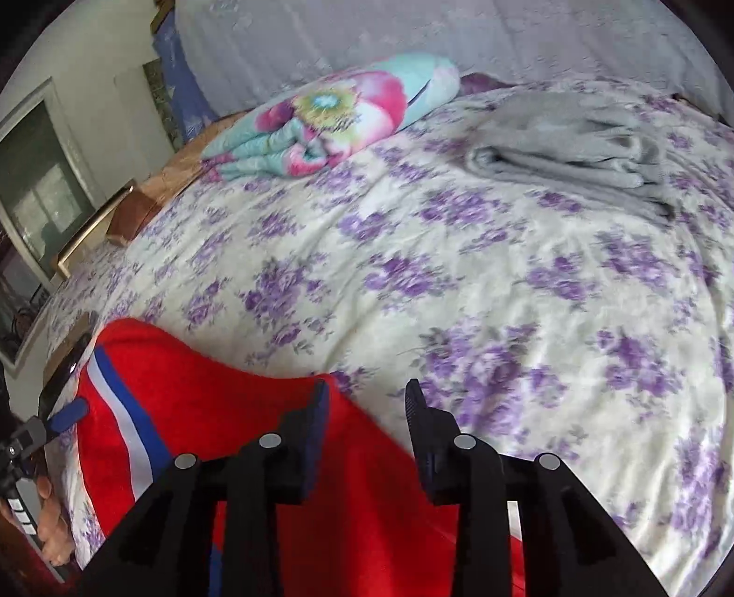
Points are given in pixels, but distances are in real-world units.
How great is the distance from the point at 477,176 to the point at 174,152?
5.738ft

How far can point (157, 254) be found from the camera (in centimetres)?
33.2

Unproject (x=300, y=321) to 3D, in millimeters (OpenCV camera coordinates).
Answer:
(-44, 15, 188)

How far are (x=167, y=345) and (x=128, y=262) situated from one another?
0.375 metres

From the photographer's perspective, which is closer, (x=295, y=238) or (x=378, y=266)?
(x=378, y=266)

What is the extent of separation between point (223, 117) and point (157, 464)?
1.012m

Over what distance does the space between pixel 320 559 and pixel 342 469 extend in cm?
4.2

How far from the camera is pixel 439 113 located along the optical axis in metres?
0.437

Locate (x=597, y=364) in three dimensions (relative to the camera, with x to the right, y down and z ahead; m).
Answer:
(0.117, 0.032, 0.109)

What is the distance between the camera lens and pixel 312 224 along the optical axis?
0.262 metres

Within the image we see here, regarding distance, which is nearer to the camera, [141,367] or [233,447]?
[233,447]

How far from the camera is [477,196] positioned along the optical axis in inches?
9.41

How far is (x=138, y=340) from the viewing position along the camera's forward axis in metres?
0.166

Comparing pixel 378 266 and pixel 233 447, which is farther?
pixel 378 266

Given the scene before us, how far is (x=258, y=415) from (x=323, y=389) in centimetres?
4.9

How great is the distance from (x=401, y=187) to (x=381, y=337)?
7.06 inches

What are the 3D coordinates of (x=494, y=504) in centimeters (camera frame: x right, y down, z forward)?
(3.0, 4.8, 5.0)

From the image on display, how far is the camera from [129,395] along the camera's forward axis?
0.457ft

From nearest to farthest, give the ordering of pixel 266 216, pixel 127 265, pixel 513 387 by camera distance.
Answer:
pixel 513 387 < pixel 266 216 < pixel 127 265

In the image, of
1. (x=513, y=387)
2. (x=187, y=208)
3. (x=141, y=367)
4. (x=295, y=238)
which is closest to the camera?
(x=513, y=387)

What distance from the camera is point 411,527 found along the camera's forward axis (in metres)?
0.082

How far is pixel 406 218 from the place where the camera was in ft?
0.787

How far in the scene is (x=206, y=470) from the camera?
0.213ft
